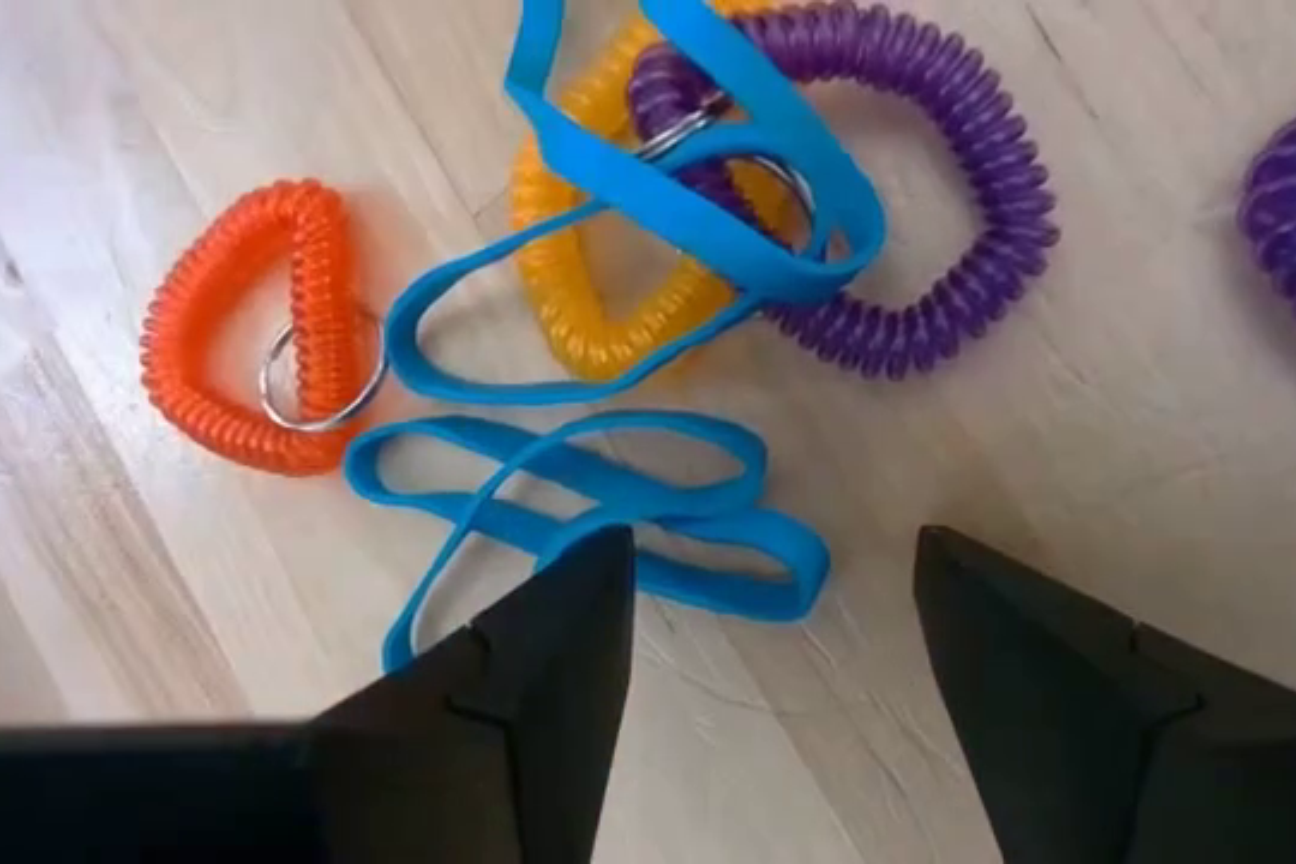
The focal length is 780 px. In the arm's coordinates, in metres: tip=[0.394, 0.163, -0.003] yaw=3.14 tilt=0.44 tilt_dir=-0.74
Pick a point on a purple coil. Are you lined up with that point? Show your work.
Purple coil: at (829, 39)
Spot straight below the gripper: (786, 558)
Offset right in the picture: about 0.008 m
Offset up in the picture: about 0.065 m
Picture right, in the arm's axes = (cos(yaw), sin(yaw)) = (cos(3.14), sin(3.14)) = (-1.000, 0.002)
Picture up, in the arm's axes = (-sin(yaw), cos(yaw)) = (-0.002, -1.000)
Move = offset right * picture right + offset up * picture up = 0.008 * (-1.000, 0.002) + 0.065 * (-0.002, -1.000) = (-0.008, -0.065) m
Target = tip + move = (0.394, 0.163) + (-0.008, -0.065) = (0.386, 0.098) m
Distance to move = sqrt((-0.008)^2 + (-0.065)^2) = 0.065 m
Lined up (within 0.02 m)? 0.065 >= 0.02, so no
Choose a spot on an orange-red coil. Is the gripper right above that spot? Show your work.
Orange-red coil: at (286, 217)
Spot straight below the gripper: (786, 558)
Offset right in the picture: about -0.084 m
Offset up in the picture: about 0.052 m
Picture right, in the arm's axes = (cos(yaw), sin(yaw)) = (cos(3.14), sin(3.14)) = (-1.000, 0.002)
Picture up, in the arm's axes = (-sin(yaw), cos(yaw)) = (-0.002, -1.000)
Move = offset right * picture right + offset up * picture up = -0.084 * (-1.000, 0.002) + 0.052 * (-0.002, -1.000) = (0.084, -0.052) m
Target = tip + move = (0.394, 0.163) + (0.084, -0.052) = (0.478, 0.111) m
Distance to move = sqrt(0.084^2 + (-0.052)^2) = 0.099 m
Lined up (within 0.02 m)? 0.099 >= 0.02, so no
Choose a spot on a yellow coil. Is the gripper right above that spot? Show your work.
Yellow coil: at (601, 346)
Spot straight below the gripper: (786, 558)
Offset right in the picture: about -0.026 m
Offset up in the picture: about 0.030 m
Picture right, in the arm's axes = (cos(yaw), sin(yaw)) = (cos(3.14), sin(3.14)) = (-1.000, 0.002)
Picture up, in the arm's axes = (-sin(yaw), cos(yaw)) = (-0.002, -1.000)
Move = offset right * picture right + offset up * picture up = -0.026 * (-1.000, 0.002) + 0.030 * (-0.002, -1.000) = (0.026, -0.030) m
Target = tip + move = (0.394, 0.163) + (0.026, -0.030) = (0.420, 0.133) m
Distance to move = sqrt(0.026^2 + (-0.030)^2) = 0.040 m
Lined up (within 0.02 m)? 0.040 >= 0.02, so no
